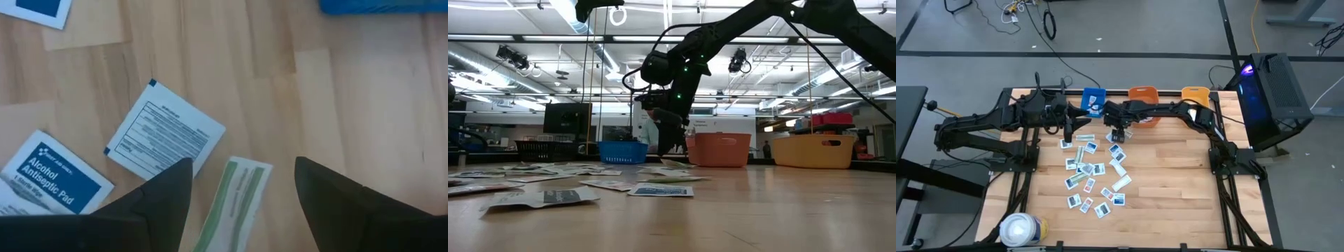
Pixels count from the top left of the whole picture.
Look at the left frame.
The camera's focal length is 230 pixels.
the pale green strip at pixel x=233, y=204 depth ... 13.6 cm
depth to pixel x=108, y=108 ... 12.8 cm
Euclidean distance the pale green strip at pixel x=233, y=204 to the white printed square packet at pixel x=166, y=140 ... 5.4 cm
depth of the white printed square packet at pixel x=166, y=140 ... 13.1 cm
